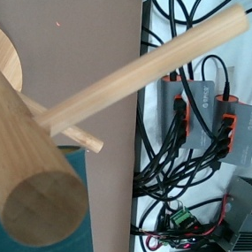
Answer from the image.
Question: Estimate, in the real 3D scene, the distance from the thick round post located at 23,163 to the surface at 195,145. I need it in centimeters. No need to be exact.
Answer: 39 centimeters

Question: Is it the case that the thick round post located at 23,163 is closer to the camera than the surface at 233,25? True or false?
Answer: true

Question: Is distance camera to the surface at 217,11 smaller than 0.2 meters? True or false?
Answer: false

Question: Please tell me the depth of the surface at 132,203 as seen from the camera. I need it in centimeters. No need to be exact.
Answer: 51 centimeters

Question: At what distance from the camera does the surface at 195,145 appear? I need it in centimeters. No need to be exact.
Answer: 46 centimeters

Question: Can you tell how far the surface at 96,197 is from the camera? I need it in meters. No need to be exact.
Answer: 0.46 meters

